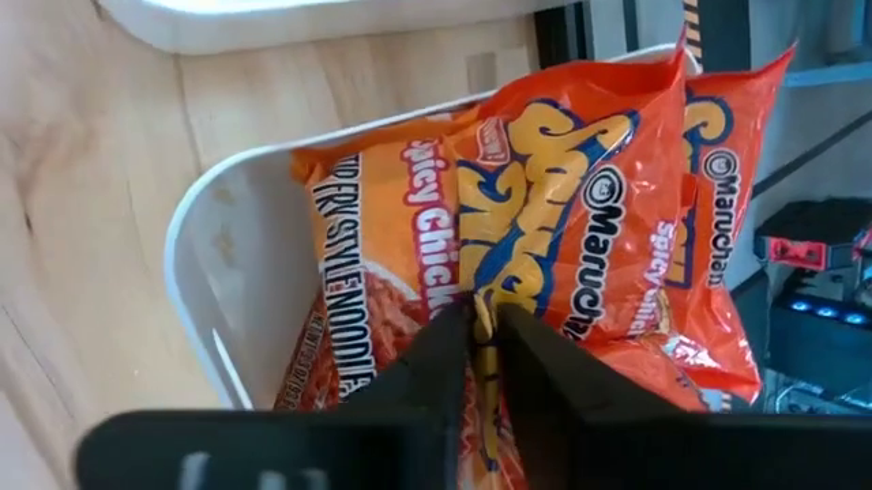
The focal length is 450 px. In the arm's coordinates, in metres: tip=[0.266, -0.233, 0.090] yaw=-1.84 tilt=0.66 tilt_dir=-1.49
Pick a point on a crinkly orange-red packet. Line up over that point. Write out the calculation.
Crinkly orange-red packet: at (545, 178)
Going straight down, the gripper lands at: (342, 265)
Error right in the picture ~ 0.014 m
Error up in the picture ~ 0.035 m
Picture right, in the arm's axes = (cos(yaw), sin(yaw)) = (cos(-1.84), sin(-1.84)) = (-0.266, -0.964)
Picture up, in the arm's axes = (-sin(yaw), cos(yaw)) = (0.964, -0.266)
Move = error right * picture right + error up * picture up = 0.014 * (-0.266, -0.964) + 0.035 * (0.964, -0.266) = (0.030, -0.023) m
Target = tip + move = (0.266, -0.233) + (0.030, -0.023) = (0.296, -0.256) m
Length of the move = sqrt(0.030**2 + (-0.023)**2) = 0.038 m
Lined up already (within 0.02 m)? 0.038 >= 0.02, so no
